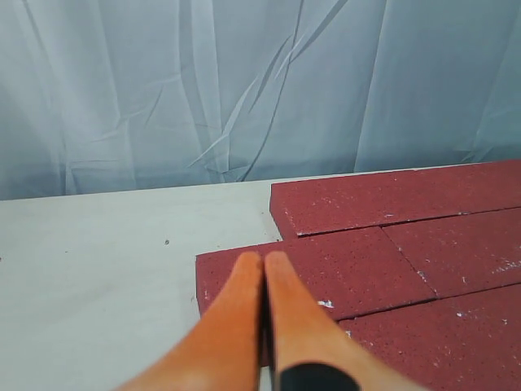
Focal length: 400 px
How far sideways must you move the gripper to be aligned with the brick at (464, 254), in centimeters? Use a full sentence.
Lining my fingers up with the brick at (464, 254) takes a sideways move of 23.9 cm to the right.
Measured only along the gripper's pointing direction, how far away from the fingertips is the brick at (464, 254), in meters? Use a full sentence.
The approach depth from the fingertips to the brick at (464, 254) is about 0.313 m.
